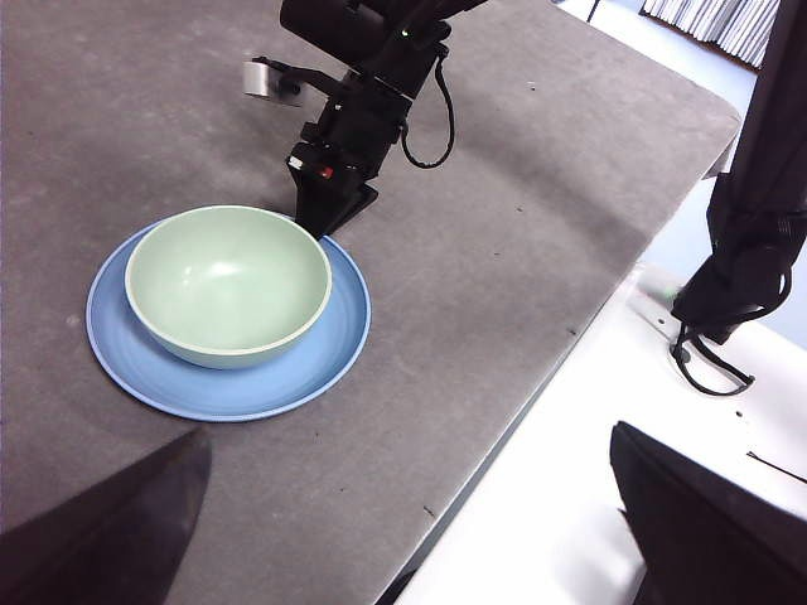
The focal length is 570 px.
How far should I advance the hand so its fingertips are level with the bowl at <228, 282>? Tell me briefly.

Roughly 33 centimeters ahead of the tips.

Need to know: does aligning with the bowl at <228, 282> require a leftward move of the jaws?

yes

What is the depth gap between the gripper fingertips and the blue plate at <183, 390>, along the approach direction only? Tell me briefly.

Around 25 centimeters to go.

How far does the blue plate at <183, 390> sit to either side of the jaws? Tell me briefly.

Close to 16 centimeters to the left.

